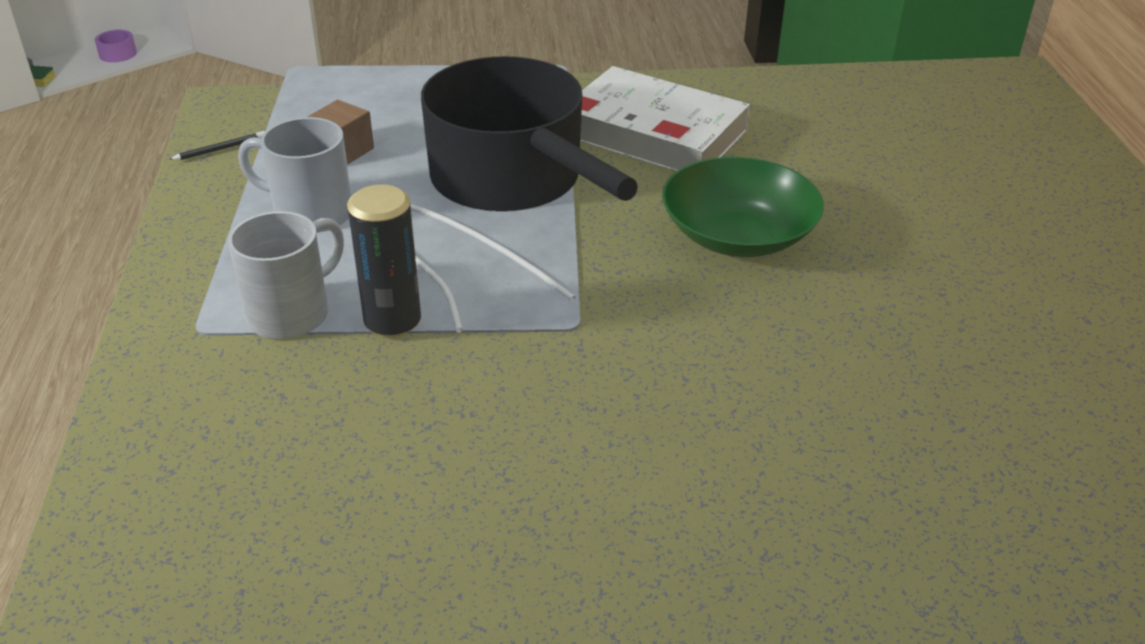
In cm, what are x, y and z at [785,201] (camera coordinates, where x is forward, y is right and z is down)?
(118.1, 22.2, -12.6)

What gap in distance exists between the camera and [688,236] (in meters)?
1.11

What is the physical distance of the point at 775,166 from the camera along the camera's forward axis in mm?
1190

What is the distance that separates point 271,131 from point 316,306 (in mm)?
223

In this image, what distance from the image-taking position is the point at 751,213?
3.897ft

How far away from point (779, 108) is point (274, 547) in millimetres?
828

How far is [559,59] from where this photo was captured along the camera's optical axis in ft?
9.91

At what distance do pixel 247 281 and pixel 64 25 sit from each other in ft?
7.71

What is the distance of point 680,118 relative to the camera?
127.4cm

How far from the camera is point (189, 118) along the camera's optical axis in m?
1.34

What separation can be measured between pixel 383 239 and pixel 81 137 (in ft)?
6.65

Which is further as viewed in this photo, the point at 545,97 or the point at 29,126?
the point at 29,126

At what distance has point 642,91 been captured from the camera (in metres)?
1.32

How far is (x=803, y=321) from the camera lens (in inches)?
41.60

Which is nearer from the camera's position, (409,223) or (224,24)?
(409,223)

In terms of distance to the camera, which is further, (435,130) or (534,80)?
(534,80)

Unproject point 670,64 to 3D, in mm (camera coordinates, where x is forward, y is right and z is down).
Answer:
(3003, 259, -683)
